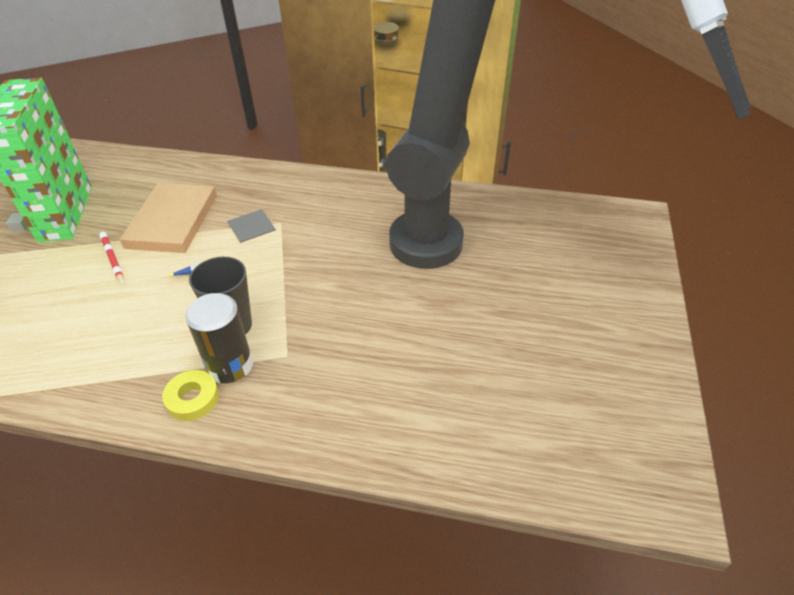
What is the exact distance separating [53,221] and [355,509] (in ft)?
3.07

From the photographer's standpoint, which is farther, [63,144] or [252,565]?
[252,565]

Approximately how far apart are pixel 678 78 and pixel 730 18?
0.34 meters

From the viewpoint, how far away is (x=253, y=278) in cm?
98.3

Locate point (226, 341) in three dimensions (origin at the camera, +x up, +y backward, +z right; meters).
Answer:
(-0.057, -0.772, -0.223)

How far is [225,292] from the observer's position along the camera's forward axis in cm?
80.9

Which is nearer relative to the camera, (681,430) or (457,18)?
(457,18)

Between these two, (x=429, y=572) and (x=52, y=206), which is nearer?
(x=52, y=206)

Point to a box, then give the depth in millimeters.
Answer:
(39, 161), 973 millimeters

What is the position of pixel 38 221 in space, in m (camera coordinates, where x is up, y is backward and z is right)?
(0.131, -1.028, -0.622)

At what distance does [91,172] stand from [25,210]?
0.751ft

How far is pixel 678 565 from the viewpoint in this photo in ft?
4.49

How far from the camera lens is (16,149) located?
3.050 feet

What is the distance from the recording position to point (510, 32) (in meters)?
1.38

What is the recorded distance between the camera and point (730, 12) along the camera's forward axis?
279.3 centimetres

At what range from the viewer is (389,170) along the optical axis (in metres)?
0.89

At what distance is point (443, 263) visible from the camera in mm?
990

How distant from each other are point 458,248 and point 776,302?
148.5 cm
